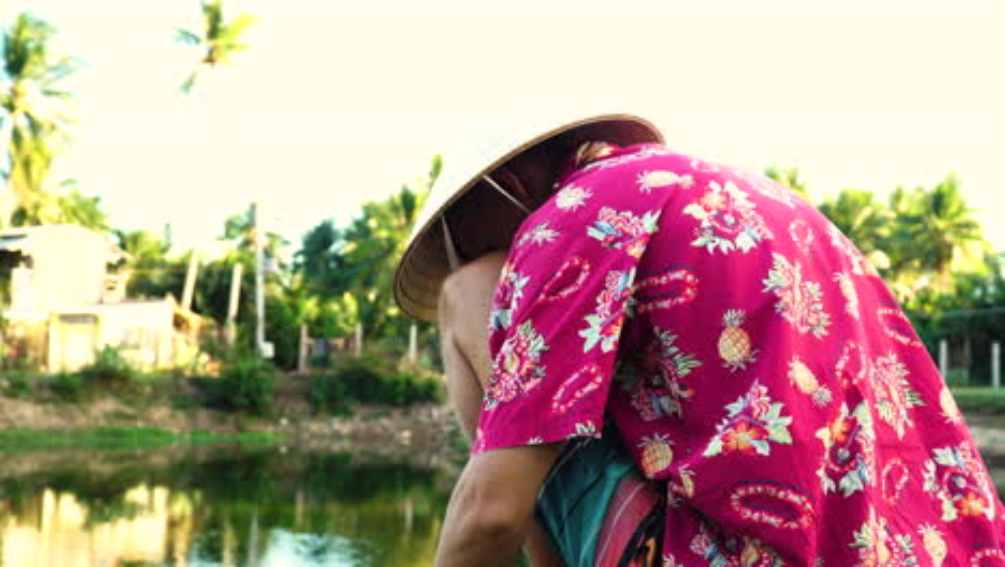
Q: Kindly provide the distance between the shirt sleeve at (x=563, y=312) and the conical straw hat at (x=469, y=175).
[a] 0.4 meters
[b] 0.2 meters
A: b
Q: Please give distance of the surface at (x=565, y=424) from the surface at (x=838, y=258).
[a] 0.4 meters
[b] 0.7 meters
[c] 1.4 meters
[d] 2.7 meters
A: a
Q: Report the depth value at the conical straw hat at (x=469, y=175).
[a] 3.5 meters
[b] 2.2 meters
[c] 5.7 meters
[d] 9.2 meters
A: b
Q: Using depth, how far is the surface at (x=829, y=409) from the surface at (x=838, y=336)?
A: 0.1 meters
